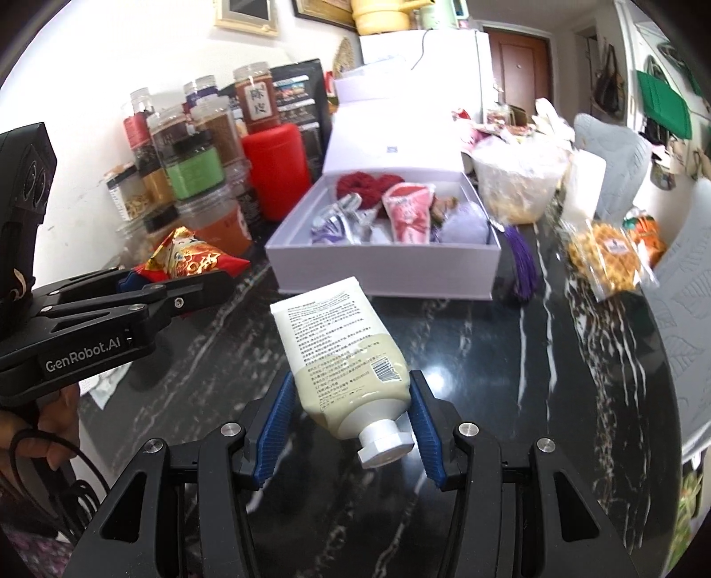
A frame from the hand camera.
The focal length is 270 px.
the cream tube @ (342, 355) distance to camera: 4.6in
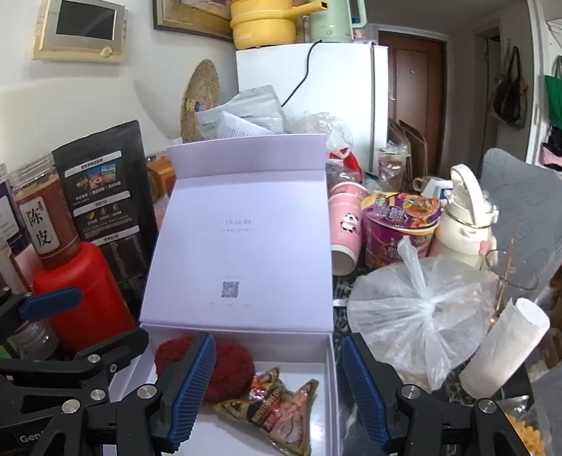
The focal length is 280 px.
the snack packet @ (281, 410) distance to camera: 7.8in
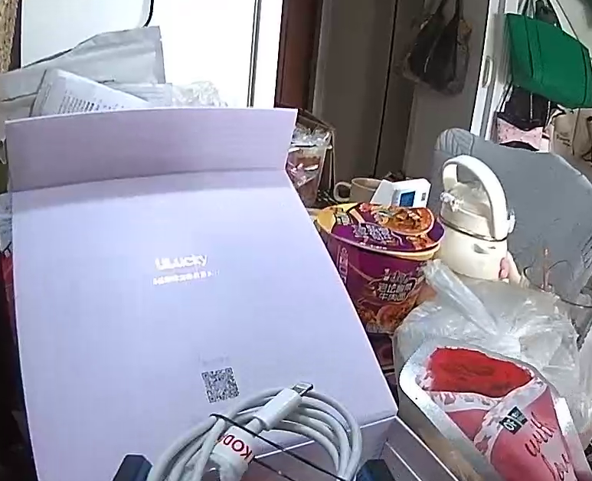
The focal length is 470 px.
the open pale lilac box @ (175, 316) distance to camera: 10.9in
